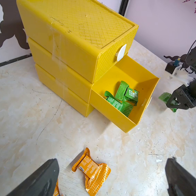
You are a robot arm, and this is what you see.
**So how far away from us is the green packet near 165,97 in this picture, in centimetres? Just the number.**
45.7

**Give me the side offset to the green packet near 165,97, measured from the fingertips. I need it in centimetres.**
right 22.0

